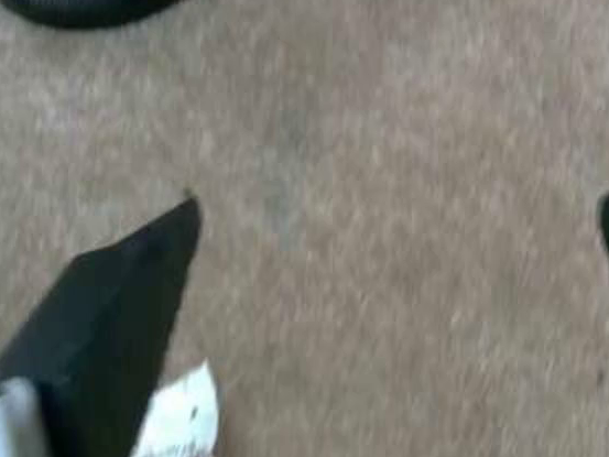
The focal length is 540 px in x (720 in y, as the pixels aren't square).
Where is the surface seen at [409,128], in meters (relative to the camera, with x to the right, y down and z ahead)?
(0.063, -0.045, 0.313)

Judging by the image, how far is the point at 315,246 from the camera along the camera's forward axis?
0.912 feet

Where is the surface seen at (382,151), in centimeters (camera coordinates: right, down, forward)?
(4.6, -3.3, 30.6)

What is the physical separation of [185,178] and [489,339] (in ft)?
0.564

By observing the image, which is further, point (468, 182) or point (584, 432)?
point (468, 182)

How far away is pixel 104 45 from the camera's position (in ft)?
1.143

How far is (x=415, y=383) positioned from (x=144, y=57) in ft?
0.735

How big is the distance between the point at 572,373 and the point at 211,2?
279 millimetres

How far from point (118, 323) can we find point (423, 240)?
21.0 cm

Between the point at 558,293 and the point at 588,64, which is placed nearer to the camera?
the point at 558,293

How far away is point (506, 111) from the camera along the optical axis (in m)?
0.317

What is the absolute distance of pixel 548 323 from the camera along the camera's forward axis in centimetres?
25.3

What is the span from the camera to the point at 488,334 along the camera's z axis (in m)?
0.252

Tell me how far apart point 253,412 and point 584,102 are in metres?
0.243

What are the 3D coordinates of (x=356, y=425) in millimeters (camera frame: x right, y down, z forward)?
(24, 65, 235)

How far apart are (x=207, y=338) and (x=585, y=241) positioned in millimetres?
200

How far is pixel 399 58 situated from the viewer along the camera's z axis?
33.9 cm

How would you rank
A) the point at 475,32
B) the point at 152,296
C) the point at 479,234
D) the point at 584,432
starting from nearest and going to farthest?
the point at 152,296 < the point at 584,432 < the point at 479,234 < the point at 475,32

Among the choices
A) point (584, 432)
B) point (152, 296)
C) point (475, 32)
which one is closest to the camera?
point (152, 296)

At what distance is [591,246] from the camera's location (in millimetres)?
272

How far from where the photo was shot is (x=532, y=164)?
0.298 metres

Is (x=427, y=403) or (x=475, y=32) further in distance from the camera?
(x=475, y=32)

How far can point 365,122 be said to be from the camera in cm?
31.6
